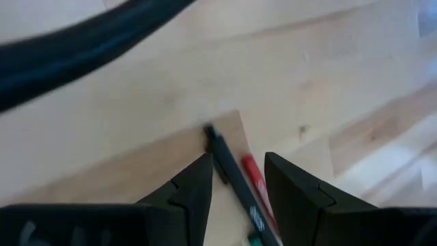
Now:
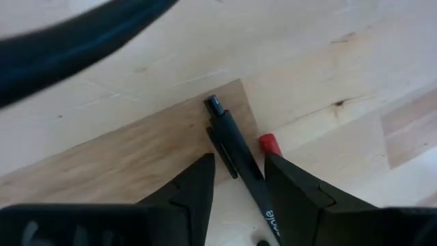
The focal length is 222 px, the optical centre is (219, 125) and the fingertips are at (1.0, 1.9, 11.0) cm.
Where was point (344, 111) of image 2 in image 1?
[305, 135]
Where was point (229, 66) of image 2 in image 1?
[227, 100]
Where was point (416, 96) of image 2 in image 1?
[352, 123]
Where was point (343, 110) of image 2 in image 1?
[304, 134]
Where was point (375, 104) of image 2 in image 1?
[325, 130]
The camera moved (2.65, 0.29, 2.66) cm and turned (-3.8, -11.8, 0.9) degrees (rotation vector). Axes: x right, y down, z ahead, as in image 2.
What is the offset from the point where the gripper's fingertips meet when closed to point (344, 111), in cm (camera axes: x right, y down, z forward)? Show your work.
In image 1: (305, 135)
Lens distortion: small
With the camera's turn undone = (305, 135) rotated by (3.8, 11.8, -0.9) degrees = (363, 119)
Shift in x = 363 − 344 = 19 px
Pixels from centre = 363 − 219 = 144 px
Depth = (focal length × move right − pixels from centre × move ahead) / shift = (222 × 2.65 − 144 × 2.66) / 19 = (588.3 − 383.04) / 19 = 205.26 / 19 = 10.8 cm
Right of the camera = (x − centre x) × depth / focal length = (344 − 219) × 10.8 / 222 = 6.1 cm
Down from the camera = (y − centre y) × depth / focal length = (111 − 125) × 10.8 / 222 = -0.7 cm
From the fingertips = (right, down, depth) − fingertips = (6.1, -0.7, 10.8) − (1.0, 1.9, 11.0) = (5.1, -2.6, -0.2) cm
Between the fingers? no
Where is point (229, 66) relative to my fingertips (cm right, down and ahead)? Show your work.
In image 1: (227, 100)
Lens distortion: small
With the camera's turn undone = (227, 100) rotated by (3.8, 11.8, -0.9) degrees = (274, 83)
Shift in x = 274 − 229 = 45 px
Pixels from centre = 274 − 219 = 55 px
Depth = (focal length × move right − pixels from centre × move ahead) / shift = (222 × 2.65 − 55 × 2.66) / 45 = (588.3 − 146.3) / 45 = 442 / 45 = 9.8 cm
Right of the camera = (x − centre x) × depth / focal length = (229 − 219) × 9.8 / 222 = 0.4 cm
Down from the camera = (y − centre y) × depth / focal length = (66 − 125) × 9.8 / 222 = -2.6 cm
From the fingertips = (right, down, depth) − fingertips = (0.4, -2.6, 9.8) − (1.0, 1.9, 11.0) = (-0.6, -4.5, -1.2) cm
Between the fingers? no
